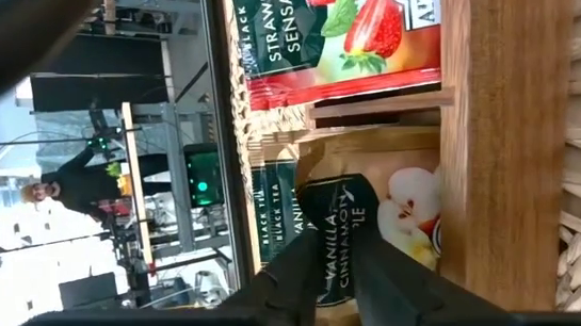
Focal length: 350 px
how far left or right do the fingers have to go to be in line with the wooden tray at (505, 149)
I need it in centimeters. Reply in plain English.
Probably 5 centimetres right.

Given the wrist camera frame, should the end effector be moved up or down to point directly at the wooden tray at (505, 149)? Reply in plain English.
Needs to go up.

Tell me the distance from the viewpoint to the wooden tray at (505, 149). I need it in centimeters. Reply in plain English.
The wooden tray at (505, 149) sits about 10 centimetres away.

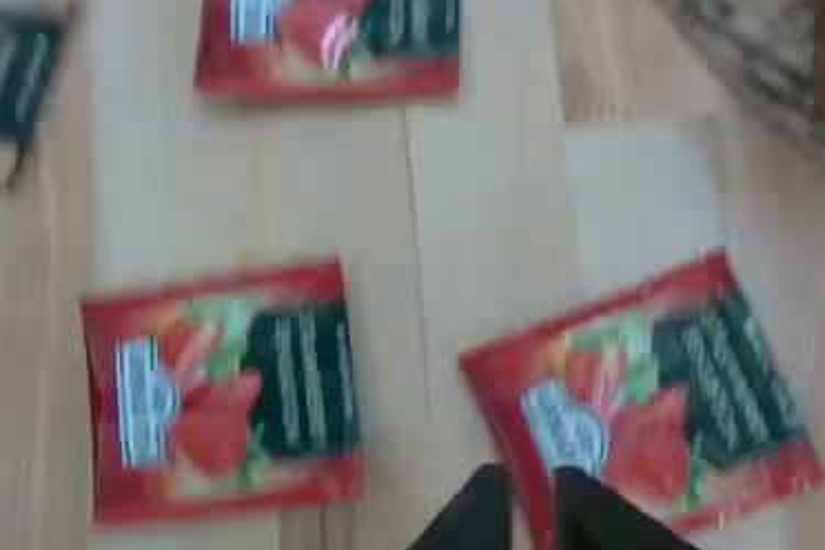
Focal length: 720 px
how far left or right do the fingers have to go to be in line with the red sachet at (650, 406)
I need it in centimeters. Reply in plain English.
Probably 4 centimetres right.

Tell me the distance from the viewpoint to the red sachet at (650, 406). I need it in centimeters. Reply in plain English.
The red sachet at (650, 406) sits about 19 centimetres away.

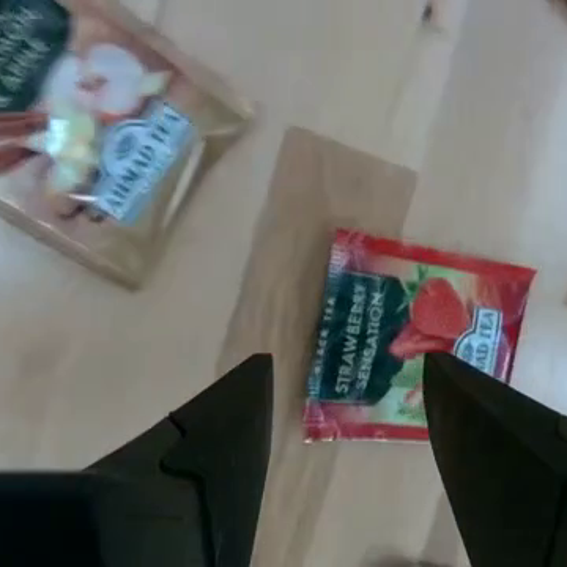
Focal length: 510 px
how far left or right do the fingers have to go to be in line with the red strawberry tea sachet at (418, 334)
I need it in centimeters. Reply in plain English.
Probably 3 centimetres right.

Tell me the distance from the viewpoint to the red strawberry tea sachet at (418, 334). I need it in centimeters. Reply in plain English.
The red strawberry tea sachet at (418, 334) sits about 17 centimetres away.

